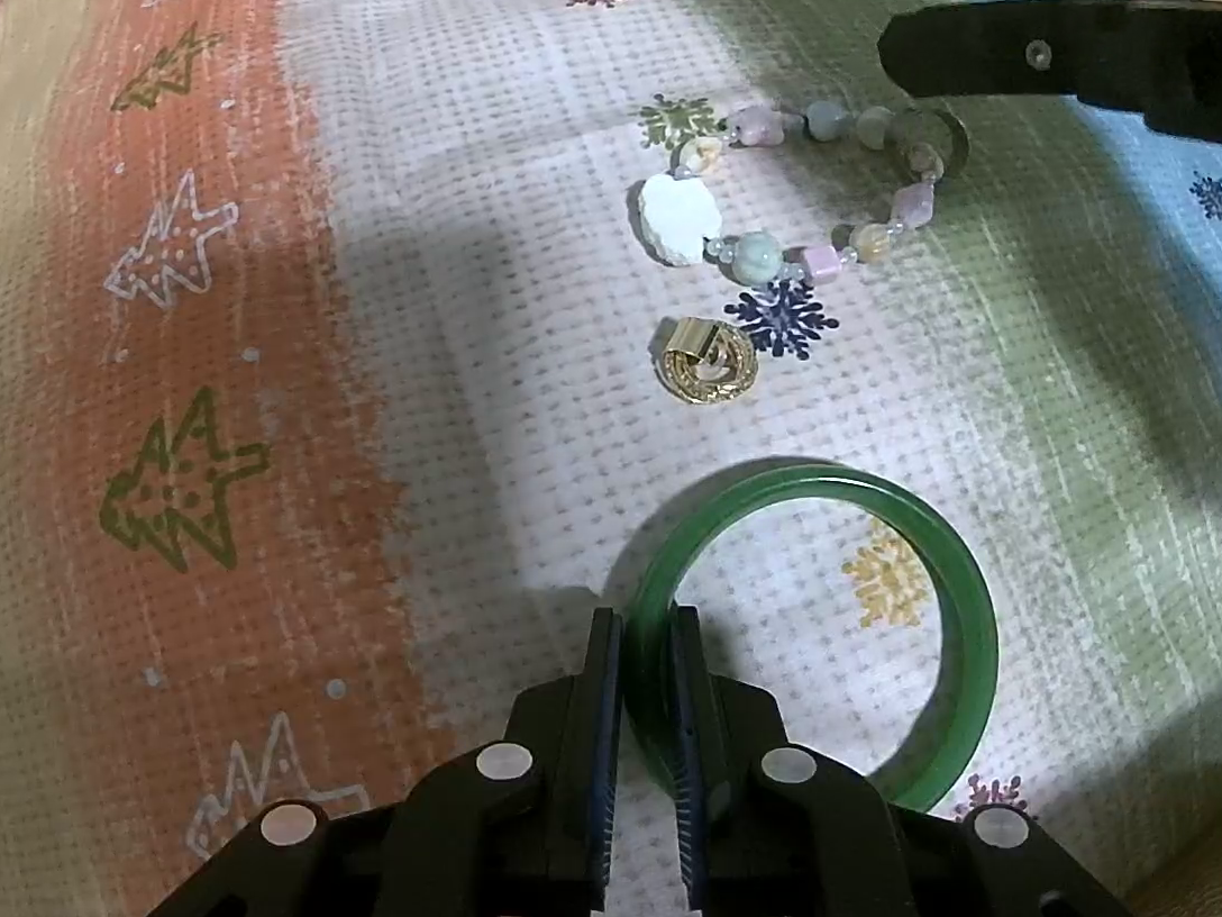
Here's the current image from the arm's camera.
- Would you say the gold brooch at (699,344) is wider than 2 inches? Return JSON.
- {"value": false}
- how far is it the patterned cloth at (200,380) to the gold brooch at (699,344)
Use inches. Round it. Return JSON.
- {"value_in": 4}
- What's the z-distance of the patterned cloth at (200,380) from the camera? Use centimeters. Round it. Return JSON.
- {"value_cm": 13}
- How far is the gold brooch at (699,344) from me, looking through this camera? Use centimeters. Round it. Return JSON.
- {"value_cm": 14}
